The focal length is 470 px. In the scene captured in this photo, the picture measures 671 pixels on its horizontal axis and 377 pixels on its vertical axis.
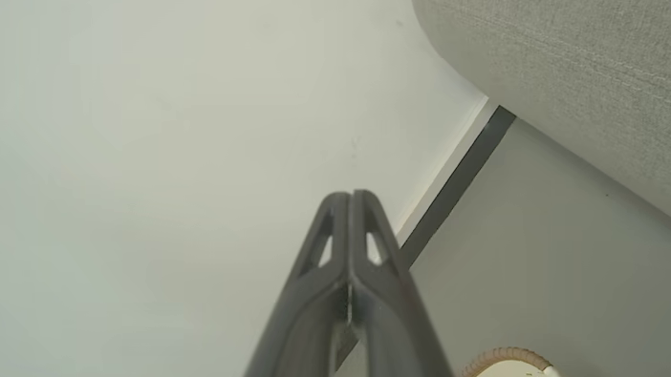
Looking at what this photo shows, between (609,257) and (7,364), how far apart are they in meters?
0.893

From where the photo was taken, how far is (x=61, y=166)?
2.088ft

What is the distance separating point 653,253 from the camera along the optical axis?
0.479 meters

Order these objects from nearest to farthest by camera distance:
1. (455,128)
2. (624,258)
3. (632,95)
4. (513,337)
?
1. (632,95)
2. (624,258)
3. (513,337)
4. (455,128)

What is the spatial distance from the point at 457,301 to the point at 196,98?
47.3 centimetres

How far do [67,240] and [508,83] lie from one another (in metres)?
0.628

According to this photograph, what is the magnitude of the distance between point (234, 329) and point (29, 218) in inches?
13.96

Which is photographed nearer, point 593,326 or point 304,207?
point 593,326

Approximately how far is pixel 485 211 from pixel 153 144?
0.492 metres

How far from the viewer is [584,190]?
0.581 m

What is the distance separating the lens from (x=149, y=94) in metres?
0.617

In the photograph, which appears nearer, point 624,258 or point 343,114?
point 624,258

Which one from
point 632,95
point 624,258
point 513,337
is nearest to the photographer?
point 632,95

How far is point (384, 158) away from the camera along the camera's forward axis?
0.728 meters

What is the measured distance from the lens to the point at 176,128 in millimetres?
643

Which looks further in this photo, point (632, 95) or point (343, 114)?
point (343, 114)

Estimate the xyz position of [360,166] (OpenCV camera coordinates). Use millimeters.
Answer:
(40, -34, 724)

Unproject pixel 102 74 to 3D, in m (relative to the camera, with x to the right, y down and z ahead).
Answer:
(-0.284, -0.140, 0.596)

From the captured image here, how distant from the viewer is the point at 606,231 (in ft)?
1.754

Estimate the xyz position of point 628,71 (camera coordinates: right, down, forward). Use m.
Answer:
(0.150, -0.060, 0.230)

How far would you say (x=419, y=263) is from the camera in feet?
2.669

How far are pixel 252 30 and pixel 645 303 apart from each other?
1.823 feet

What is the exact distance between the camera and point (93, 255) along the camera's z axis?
27.70 inches
